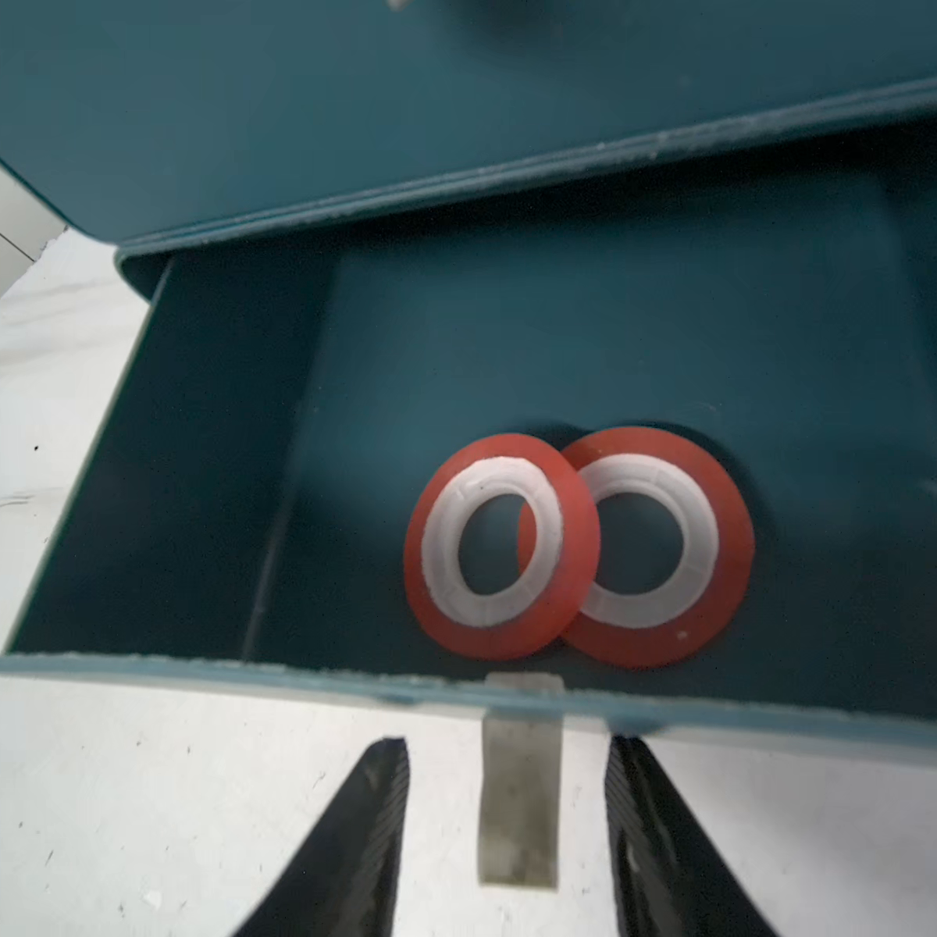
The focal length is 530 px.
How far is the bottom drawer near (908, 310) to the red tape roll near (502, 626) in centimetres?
11.6
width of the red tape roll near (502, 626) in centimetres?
4.8
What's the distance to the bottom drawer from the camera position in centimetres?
12.1
